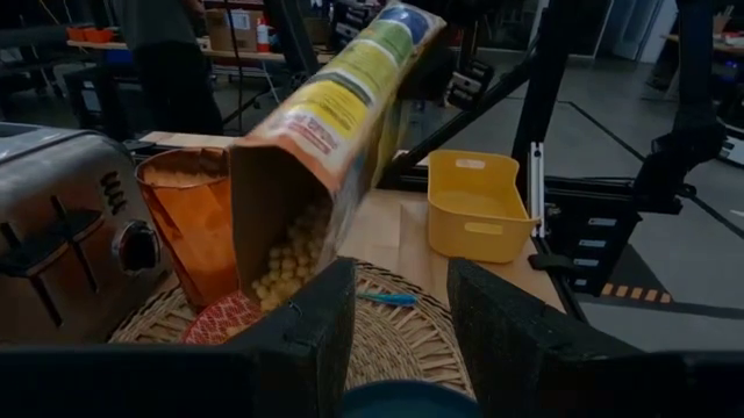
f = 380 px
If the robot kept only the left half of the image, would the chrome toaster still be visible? Yes.
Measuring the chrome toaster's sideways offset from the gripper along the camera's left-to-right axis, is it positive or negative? Negative.
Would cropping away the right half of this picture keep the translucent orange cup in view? Yes.
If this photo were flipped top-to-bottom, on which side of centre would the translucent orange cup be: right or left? Left.
